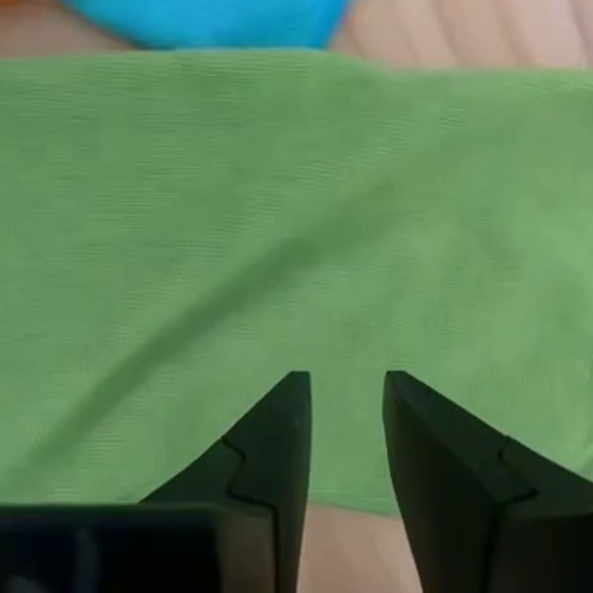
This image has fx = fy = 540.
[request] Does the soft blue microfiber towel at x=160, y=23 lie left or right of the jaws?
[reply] left
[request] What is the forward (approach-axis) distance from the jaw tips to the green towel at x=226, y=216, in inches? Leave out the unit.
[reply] 4.5
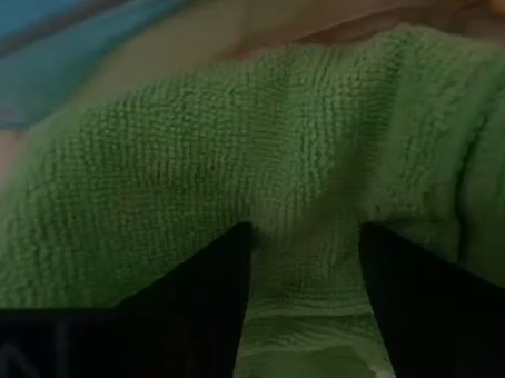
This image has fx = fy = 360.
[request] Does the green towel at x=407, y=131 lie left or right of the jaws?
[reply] right
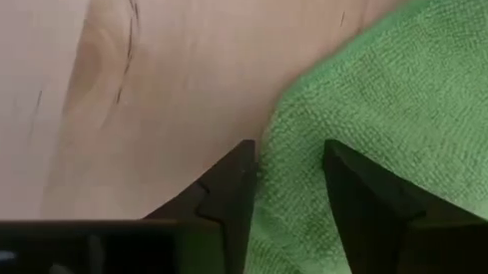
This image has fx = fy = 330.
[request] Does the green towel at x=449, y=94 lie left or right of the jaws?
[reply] right
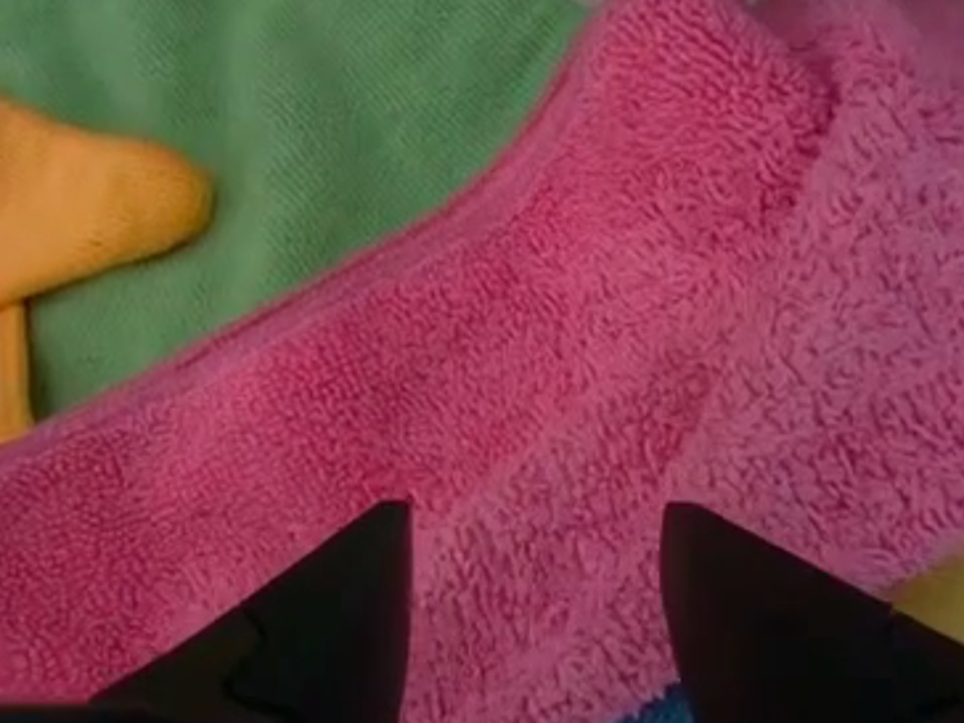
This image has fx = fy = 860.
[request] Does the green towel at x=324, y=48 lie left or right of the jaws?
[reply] left
